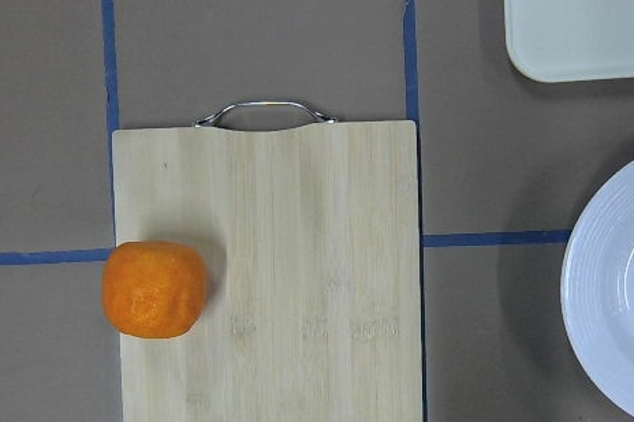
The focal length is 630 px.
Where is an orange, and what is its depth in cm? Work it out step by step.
Location: (155, 282)
Opposite edges: (103, 289), (207, 289)
Size in the image = 207 − 103 = 104 px
Physical size ≈ 7.1 cm
Distance from the camera = focal length × physical size ÷ size in the image = 630 × 7.1 ÷ 104 = 43.0 cm
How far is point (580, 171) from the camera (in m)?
0.499
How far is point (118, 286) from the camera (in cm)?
44.0
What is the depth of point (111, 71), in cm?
51.6
